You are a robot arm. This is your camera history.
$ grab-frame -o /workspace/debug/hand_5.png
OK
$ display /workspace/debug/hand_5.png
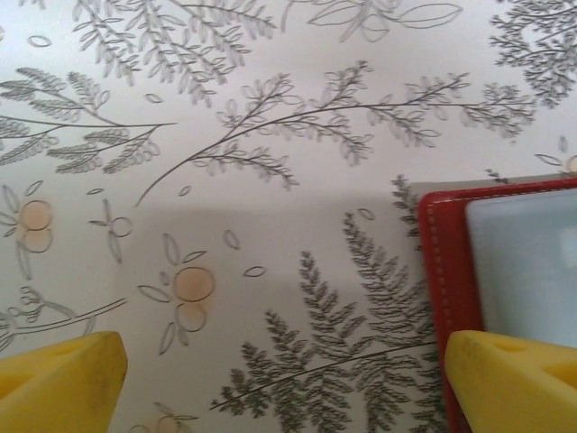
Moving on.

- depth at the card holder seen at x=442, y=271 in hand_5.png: 10.4 cm
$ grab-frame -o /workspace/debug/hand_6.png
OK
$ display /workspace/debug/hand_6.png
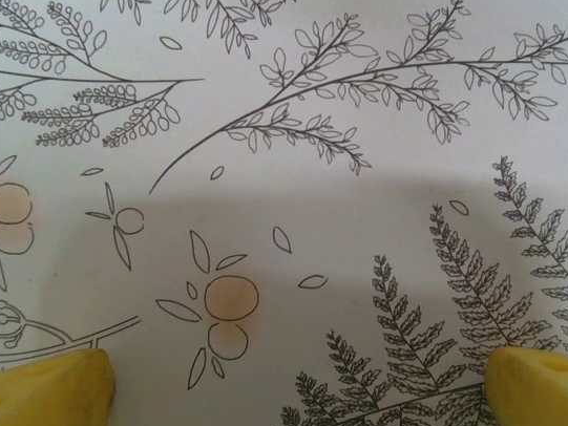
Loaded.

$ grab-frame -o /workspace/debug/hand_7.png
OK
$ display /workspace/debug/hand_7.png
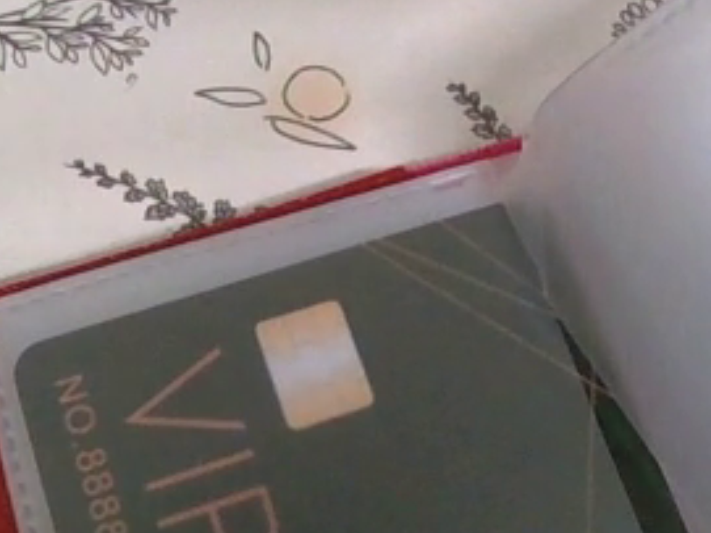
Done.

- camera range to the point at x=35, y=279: 10.9 cm
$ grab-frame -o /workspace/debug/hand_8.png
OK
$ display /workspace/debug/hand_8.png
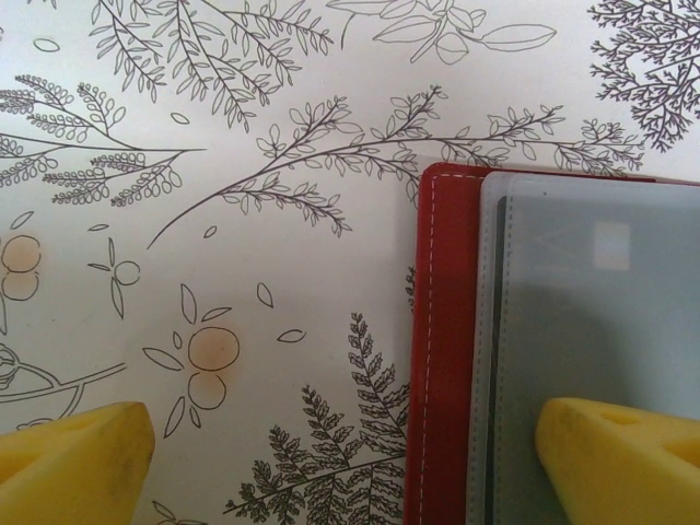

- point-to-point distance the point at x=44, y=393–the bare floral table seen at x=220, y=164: 7.2 cm
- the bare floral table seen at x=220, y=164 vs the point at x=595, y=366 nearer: The point at x=595, y=366
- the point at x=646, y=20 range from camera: 11.7 cm
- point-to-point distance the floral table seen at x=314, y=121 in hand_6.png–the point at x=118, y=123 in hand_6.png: 4.7 cm
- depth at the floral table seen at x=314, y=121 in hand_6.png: 9.8 cm
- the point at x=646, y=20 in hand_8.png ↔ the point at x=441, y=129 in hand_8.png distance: 6.7 cm
